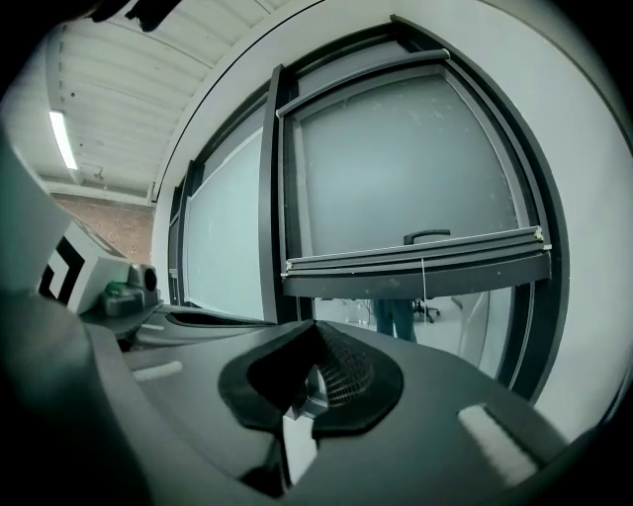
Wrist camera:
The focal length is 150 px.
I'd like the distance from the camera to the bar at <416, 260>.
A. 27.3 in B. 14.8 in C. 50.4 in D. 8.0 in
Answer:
B
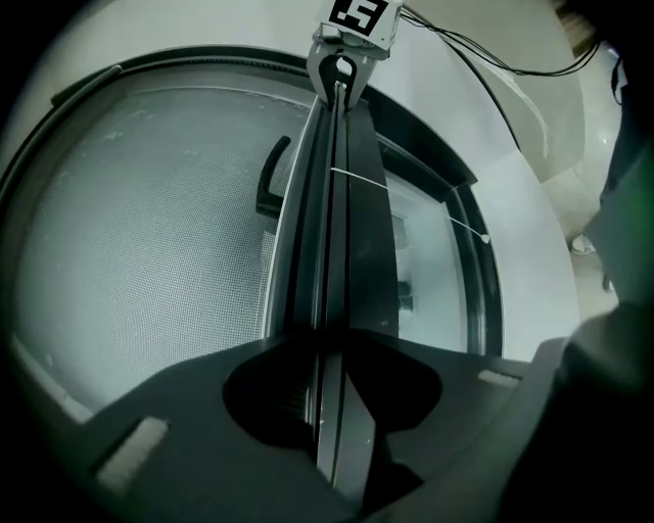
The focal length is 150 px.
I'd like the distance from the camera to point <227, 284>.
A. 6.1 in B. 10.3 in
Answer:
A
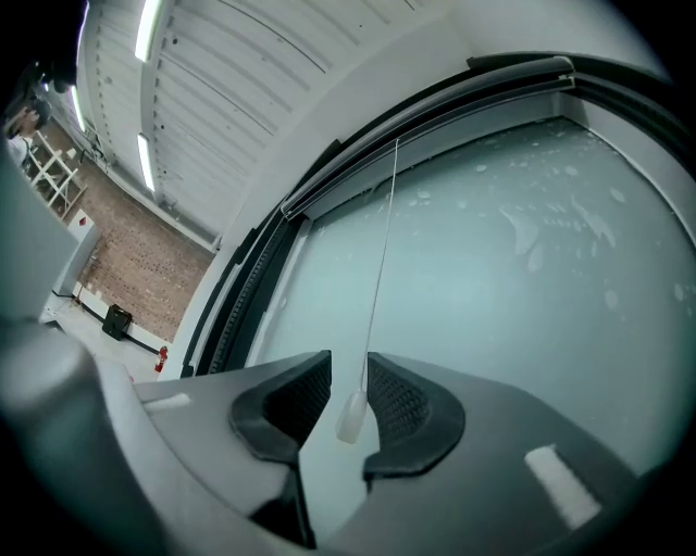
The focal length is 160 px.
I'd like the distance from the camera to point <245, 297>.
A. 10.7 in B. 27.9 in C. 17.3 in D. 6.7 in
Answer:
C
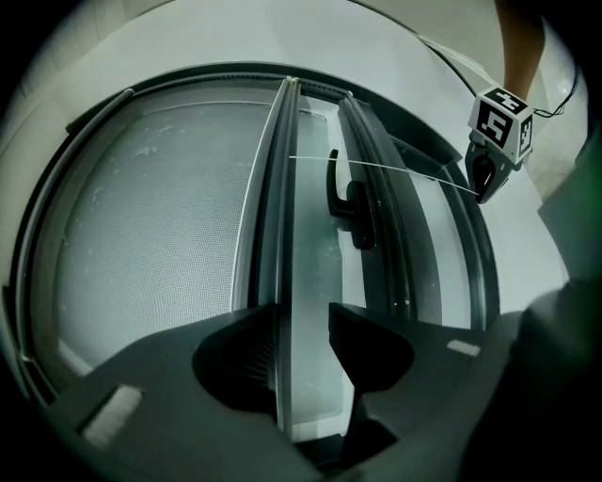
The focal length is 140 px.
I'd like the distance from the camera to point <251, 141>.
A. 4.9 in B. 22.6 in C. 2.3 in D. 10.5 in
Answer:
D
